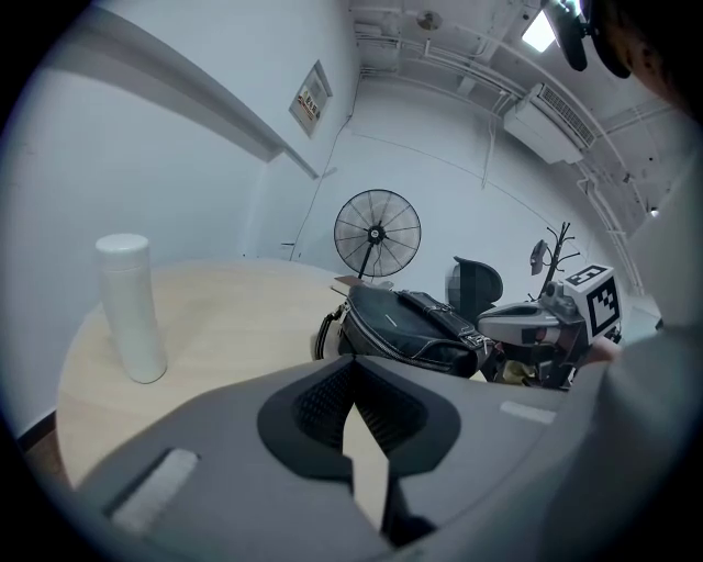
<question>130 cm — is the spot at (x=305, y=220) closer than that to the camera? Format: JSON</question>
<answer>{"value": false}</answer>
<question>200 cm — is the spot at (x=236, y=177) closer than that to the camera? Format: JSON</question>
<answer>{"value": true}</answer>
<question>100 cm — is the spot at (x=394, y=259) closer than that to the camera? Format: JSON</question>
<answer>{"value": false}</answer>
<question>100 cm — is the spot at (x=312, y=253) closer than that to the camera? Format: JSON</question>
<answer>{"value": false}</answer>
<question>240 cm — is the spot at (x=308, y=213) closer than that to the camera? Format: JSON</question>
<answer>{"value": true}</answer>
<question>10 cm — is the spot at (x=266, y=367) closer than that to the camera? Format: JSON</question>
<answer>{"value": false}</answer>
